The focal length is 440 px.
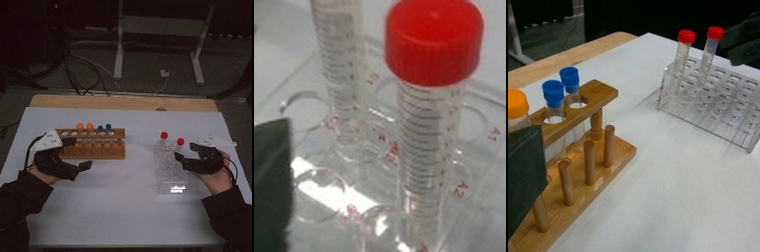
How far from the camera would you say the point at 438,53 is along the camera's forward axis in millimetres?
86

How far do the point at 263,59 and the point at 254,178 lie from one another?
0.208 meters

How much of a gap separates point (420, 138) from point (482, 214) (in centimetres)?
10.4

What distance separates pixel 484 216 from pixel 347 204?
63 mm

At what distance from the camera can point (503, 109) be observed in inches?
9.39

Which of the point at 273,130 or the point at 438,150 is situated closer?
the point at 273,130

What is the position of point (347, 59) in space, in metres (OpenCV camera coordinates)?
(-0.011, -0.023, 0.151)

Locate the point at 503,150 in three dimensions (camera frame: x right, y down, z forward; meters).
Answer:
(0.062, 0.012, 0.219)

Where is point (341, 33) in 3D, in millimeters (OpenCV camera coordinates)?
(-12, -30, 142)

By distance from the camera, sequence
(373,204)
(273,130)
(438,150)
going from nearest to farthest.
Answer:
(273,130) → (438,150) → (373,204)

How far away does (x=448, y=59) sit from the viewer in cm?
8.7

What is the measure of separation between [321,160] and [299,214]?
0.032 meters

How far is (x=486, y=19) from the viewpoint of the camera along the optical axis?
290 millimetres

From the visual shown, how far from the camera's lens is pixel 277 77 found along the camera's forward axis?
26.1 cm

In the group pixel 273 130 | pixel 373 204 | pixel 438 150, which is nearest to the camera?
pixel 273 130

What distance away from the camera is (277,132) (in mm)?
94

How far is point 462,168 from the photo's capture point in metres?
0.213

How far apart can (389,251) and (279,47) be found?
0.154 metres

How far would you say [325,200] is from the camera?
0.204 metres

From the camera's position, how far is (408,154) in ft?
0.389

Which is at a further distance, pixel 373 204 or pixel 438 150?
pixel 373 204
